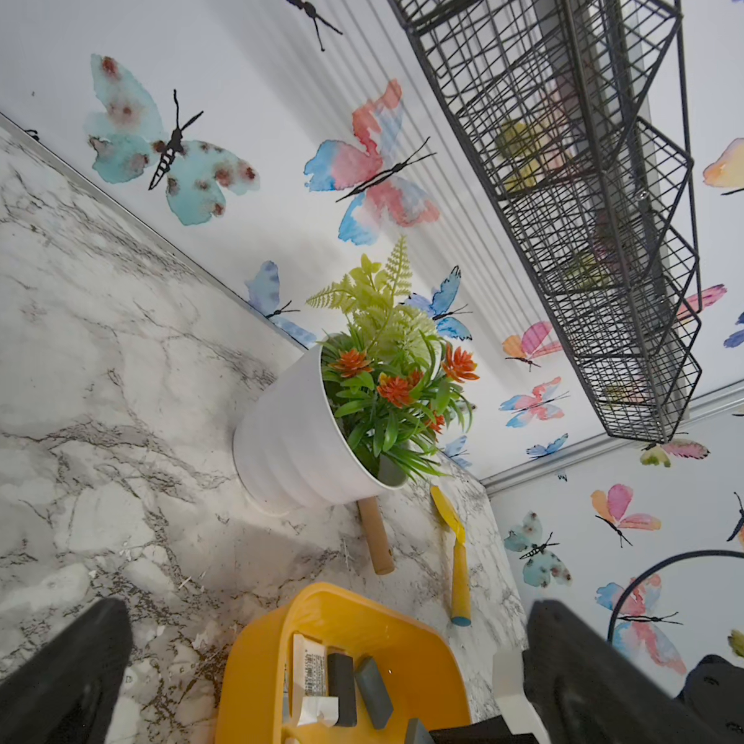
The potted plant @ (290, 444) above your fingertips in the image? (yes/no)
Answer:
Yes.
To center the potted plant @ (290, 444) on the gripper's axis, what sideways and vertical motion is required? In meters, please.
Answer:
Move 0.026m to the left and 0.093m down.
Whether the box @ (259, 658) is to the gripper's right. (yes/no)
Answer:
no
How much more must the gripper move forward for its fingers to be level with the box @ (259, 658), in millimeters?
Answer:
Around 84mm forward.
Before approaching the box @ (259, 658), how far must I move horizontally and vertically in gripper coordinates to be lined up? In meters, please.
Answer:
You'd move 0.038m to the left and 0.154m down.
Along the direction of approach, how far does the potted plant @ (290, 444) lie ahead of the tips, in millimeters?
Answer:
Estimated 194mm.
